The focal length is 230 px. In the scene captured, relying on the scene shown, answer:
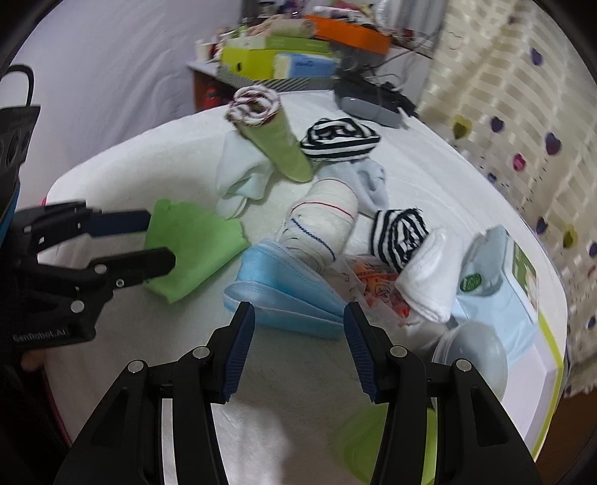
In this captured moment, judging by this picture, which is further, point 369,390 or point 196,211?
point 196,211

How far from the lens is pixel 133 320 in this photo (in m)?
0.133

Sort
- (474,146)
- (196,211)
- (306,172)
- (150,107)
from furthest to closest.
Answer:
(150,107) > (474,146) > (306,172) > (196,211)

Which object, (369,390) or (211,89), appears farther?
(211,89)

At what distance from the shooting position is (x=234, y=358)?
79 millimetres

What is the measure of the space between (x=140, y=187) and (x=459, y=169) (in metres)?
0.512

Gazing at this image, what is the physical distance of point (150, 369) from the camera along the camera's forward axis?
0.066m

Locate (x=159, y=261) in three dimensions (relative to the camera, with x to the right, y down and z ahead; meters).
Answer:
(-0.080, 0.007, 0.117)

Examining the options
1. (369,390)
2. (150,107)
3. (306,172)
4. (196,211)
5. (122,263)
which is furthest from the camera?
(150,107)

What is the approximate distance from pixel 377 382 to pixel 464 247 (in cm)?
24.4

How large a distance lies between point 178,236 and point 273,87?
1.407 ft

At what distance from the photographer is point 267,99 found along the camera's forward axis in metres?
0.143

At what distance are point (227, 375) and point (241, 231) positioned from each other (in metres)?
0.123

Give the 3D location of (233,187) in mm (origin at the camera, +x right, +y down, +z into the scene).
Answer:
(-53, -52, 181)

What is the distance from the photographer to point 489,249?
0.553 ft

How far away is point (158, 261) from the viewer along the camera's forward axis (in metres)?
0.117

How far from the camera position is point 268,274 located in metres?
0.140

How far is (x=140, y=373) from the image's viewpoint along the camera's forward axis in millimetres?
58

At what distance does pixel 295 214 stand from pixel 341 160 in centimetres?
7.9

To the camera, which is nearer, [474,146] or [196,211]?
[196,211]

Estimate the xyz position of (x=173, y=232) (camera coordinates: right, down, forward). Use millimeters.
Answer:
(-92, -13, 153)

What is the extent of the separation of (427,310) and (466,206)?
24.4 centimetres

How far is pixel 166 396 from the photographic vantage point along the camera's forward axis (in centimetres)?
6.1
